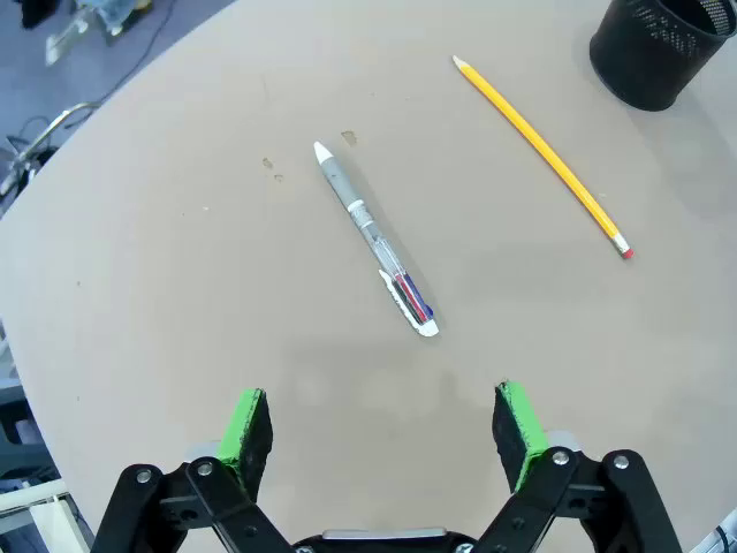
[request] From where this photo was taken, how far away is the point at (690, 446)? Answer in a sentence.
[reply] The distance between the lens and the point at (690, 446) is 20.8 cm.
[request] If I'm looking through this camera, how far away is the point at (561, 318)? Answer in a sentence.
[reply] The point at (561, 318) is at a depth of 23.5 cm.
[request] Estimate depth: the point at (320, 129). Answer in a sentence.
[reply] Looking through the camera, the point at (320, 129) is about 27.1 cm away.
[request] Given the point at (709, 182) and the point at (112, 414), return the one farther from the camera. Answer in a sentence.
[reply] Between the point at (709, 182) and the point at (112, 414), the object deeper in the scene is the point at (112, 414).
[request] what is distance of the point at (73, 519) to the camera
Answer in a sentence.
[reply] The camera is separated from the point at (73, 519) by 78.3 cm.
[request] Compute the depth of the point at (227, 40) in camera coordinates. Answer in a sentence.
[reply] The depth of the point at (227, 40) is 29.4 cm.
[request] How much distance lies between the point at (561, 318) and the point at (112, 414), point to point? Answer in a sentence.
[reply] A straight line from the point at (561, 318) to the point at (112, 414) would be 32.9 cm long.
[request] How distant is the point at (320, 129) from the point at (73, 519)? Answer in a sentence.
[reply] As the crow flies, the point at (73, 519) to the point at (320, 129) is 117.6 cm.
